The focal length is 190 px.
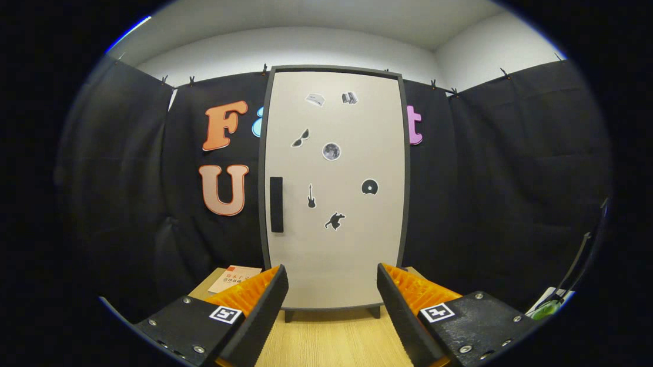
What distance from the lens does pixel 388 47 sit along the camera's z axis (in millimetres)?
1067

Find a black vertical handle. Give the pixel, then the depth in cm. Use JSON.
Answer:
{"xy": [277, 204], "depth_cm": 40.0}

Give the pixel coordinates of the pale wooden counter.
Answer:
[326,344]

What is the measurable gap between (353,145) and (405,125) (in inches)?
5.84

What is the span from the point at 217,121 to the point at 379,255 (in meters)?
1.05

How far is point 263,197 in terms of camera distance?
0.41 meters

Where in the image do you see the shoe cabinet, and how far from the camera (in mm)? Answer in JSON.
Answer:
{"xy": [335, 192], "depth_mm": 414}

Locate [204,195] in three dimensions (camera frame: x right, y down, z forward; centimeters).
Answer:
(-66.4, 7.2, 90.0)

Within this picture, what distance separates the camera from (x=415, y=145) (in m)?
1.01

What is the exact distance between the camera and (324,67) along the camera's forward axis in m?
0.40

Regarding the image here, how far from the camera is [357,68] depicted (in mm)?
402

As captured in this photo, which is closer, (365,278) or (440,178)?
(365,278)

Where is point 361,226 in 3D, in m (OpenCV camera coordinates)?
(0.079, 0.111, 0.419)

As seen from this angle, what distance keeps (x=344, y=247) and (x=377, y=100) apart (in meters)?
0.40

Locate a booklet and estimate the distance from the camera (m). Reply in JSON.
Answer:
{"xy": [234, 278], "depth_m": 0.613}

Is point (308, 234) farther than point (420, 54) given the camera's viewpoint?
No

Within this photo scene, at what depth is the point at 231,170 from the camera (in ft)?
2.98

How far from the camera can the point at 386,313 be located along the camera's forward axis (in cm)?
53.2

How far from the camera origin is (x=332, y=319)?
1.702 feet

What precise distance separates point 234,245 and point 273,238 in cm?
67.5

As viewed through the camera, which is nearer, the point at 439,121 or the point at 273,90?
the point at 273,90
